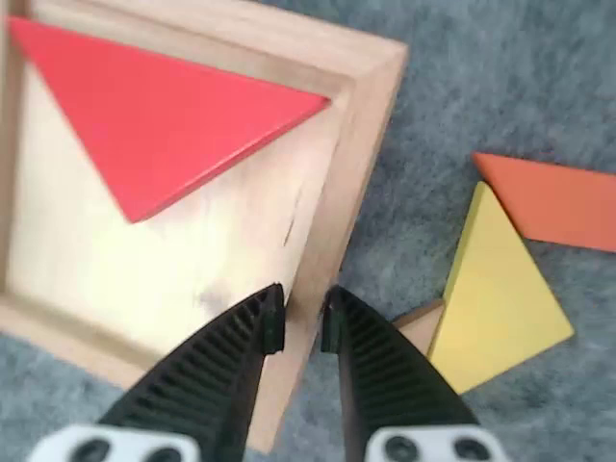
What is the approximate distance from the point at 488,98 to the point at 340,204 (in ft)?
0.210

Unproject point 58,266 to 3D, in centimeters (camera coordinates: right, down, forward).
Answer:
(-9.5, 1.6, 17.1)

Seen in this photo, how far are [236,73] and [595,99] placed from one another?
0.118 m

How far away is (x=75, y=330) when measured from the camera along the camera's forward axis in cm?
17.2

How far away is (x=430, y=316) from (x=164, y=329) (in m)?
0.102

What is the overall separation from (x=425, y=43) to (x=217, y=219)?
9.1 cm

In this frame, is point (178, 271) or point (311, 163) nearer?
point (311, 163)

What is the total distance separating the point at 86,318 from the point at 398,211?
129 millimetres

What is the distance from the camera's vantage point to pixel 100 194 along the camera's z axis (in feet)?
0.528

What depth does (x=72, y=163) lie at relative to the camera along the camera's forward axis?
0.520ft

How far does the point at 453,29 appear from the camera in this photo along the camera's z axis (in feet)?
0.460

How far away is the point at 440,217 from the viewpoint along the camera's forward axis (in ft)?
0.524

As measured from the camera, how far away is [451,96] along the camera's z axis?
5.77 inches

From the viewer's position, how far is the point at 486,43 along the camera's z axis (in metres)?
0.141

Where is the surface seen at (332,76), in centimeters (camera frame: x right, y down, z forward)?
(0.8, -4.3, 12.6)

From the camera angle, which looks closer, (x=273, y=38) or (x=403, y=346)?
(x=403, y=346)

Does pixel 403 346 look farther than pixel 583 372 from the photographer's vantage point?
No

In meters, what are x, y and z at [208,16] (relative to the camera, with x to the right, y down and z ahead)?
(-0.027, -0.060, 0.127)

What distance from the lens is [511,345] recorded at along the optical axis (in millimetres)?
167

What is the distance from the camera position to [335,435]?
0.190 metres

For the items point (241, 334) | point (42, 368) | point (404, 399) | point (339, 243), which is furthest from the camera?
point (42, 368)

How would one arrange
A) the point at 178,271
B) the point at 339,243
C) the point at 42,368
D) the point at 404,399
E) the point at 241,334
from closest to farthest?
the point at 404,399
the point at 241,334
the point at 339,243
the point at 178,271
the point at 42,368

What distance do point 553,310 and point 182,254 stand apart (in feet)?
0.455
